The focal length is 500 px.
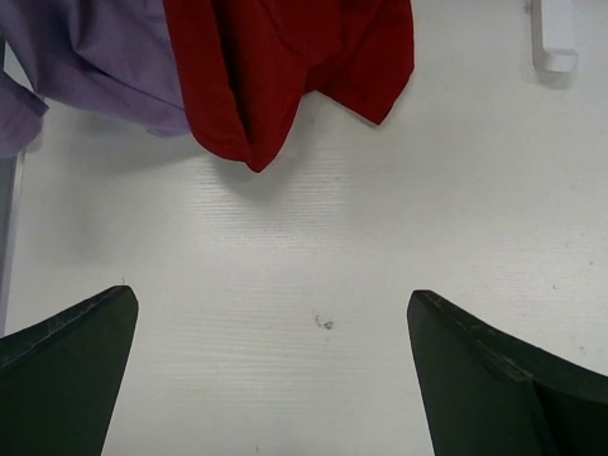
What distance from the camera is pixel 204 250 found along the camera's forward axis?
0.44 m

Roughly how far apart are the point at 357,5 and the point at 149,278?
0.31 metres

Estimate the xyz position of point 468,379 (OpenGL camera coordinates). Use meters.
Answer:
(0.033, -0.031, -0.100)

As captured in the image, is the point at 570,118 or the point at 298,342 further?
the point at 570,118

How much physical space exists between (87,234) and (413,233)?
0.29 m

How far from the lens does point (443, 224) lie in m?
0.44

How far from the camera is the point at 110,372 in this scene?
0.424ft

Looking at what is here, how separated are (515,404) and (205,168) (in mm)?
401

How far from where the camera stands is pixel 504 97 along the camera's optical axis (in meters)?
0.46

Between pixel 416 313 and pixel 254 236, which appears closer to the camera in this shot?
pixel 416 313

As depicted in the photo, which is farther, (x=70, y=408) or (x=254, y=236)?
(x=254, y=236)

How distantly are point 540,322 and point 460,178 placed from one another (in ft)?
0.46

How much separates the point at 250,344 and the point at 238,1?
27.3cm

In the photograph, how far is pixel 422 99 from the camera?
1.516ft

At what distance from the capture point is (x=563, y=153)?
44.9cm

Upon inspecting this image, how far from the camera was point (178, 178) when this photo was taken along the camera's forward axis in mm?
451

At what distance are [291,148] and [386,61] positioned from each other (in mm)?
119

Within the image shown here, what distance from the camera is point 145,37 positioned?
1.317ft

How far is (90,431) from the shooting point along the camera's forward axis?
11.6cm

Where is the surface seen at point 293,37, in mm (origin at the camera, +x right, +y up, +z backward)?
(-8, 139, -362)

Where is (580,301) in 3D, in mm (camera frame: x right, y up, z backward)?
(235, -62, -423)

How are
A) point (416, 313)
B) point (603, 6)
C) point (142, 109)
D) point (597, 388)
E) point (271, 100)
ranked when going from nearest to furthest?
point (597, 388)
point (416, 313)
point (271, 100)
point (142, 109)
point (603, 6)

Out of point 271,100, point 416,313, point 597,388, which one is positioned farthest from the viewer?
point 271,100
